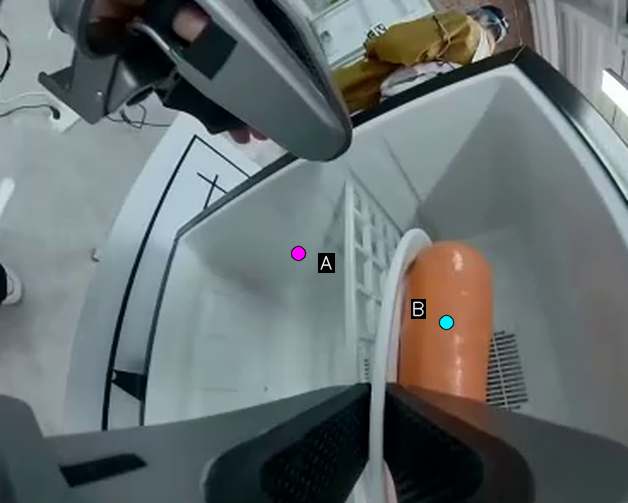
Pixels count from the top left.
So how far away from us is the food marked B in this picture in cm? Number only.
10.4
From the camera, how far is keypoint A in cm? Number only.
31.8
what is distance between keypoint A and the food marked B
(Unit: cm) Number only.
23.0
